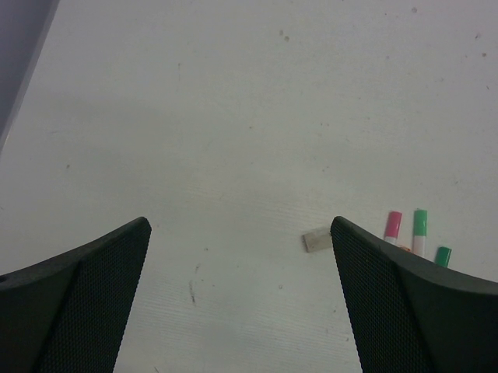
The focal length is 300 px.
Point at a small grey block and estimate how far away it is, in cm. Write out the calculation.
Pixel: (317, 240)
Opposite edges: (315, 229), (320, 249)
Size in pixels = √((320 - 315)² + (249 - 229)²) = 21 px
Physical size ≈ 2.3 cm
Distance from the camera = focal length · physical size / size in pixels = 300 · 2.3 / 21 = 32.9 cm
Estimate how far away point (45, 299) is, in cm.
7.5
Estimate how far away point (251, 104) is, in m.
0.38
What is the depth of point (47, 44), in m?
0.39
